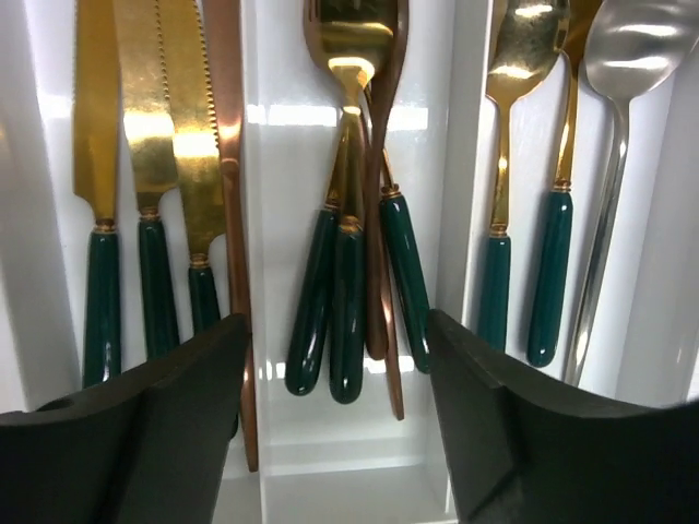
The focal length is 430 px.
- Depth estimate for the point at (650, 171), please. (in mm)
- About 194 millimeters
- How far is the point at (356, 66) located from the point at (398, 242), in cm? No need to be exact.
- About 7 centimeters
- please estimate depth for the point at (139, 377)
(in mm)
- About 91 millimeters
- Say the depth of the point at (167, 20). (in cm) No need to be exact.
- About 15 centimeters
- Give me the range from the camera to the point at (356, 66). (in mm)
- About 158 millimeters
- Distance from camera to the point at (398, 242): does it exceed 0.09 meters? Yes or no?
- Yes
